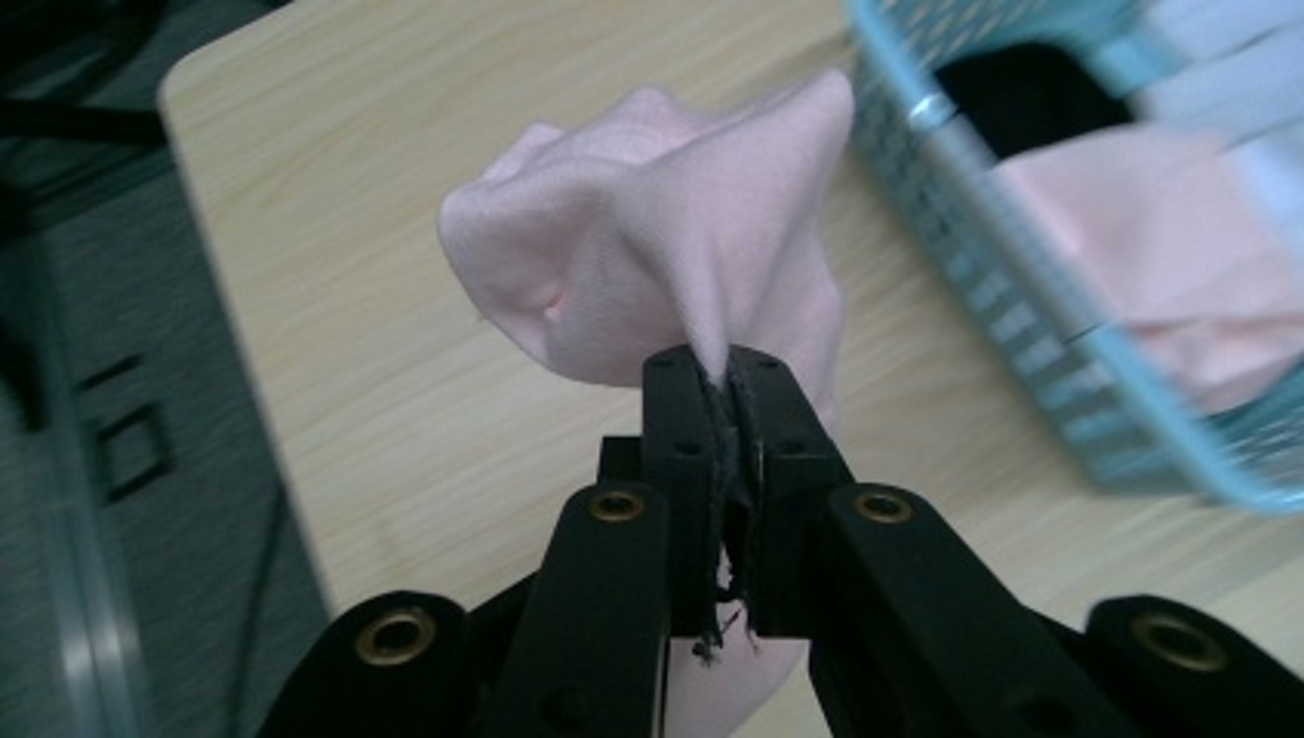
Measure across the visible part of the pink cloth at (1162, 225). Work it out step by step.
Actual size ≈ 11.2 cm
Opposite edges: (1093, 136), (1279, 377)
Size in pixels = √((1279 - 1093)² + (377 - 136)²) = 304 px
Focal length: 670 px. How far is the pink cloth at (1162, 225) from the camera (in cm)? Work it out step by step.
Depth = focal length × actual size / size in pixels = 670 × 11.2 / 304 = 24.7 cm
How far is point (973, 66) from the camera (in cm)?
29.9
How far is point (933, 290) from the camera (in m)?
0.289
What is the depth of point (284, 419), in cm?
30.5
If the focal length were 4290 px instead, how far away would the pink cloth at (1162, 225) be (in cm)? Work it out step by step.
Depth = focal length × actual size / size in pixels = 4290 × 11.2 / 304 = 158.1 cm
